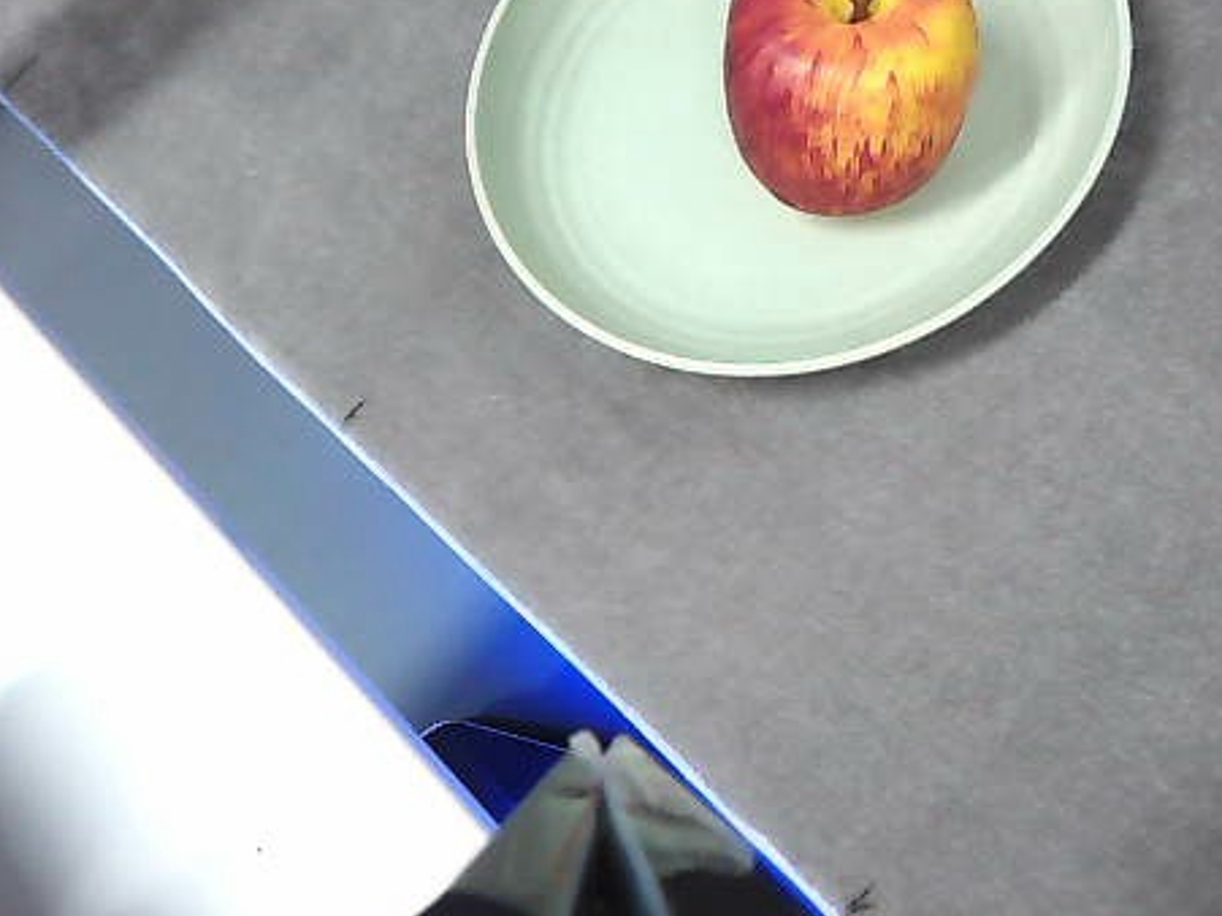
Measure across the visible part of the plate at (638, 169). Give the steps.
Physical size ≈ 19.3 cm
Edges: (467, 138), (1114, 138)
Apparent size = 1114 - 467 = 647 px
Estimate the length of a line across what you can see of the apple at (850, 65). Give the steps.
Physical size ≈ 6.7 cm
Edges: (724, 65), (976, 65)
Apparent size = 976 - 724 = 252 px
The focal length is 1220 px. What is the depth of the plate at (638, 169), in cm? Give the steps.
Distance from the camera = focal length · physical size / apparent size = 1220 · 19.3 / 647 = 36.4 cm
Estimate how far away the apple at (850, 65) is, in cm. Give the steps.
Distance from the camera = focal length · physical size / apparent size = 1220 · 6.7 / 252 = 32.4 cm
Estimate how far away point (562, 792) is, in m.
0.117
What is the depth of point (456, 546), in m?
0.380
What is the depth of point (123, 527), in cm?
40.7
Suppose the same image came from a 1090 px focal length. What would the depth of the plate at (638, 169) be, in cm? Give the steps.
Distance from the camera = focal length · physical size / apparent size = 1090 · 19.3 / 647 = 32.5 cm
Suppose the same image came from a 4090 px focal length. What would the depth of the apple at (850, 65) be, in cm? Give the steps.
Distance from the camera = focal length · physical size / apparent size = 4090 · 6.7 / 252 = 108.7 cm
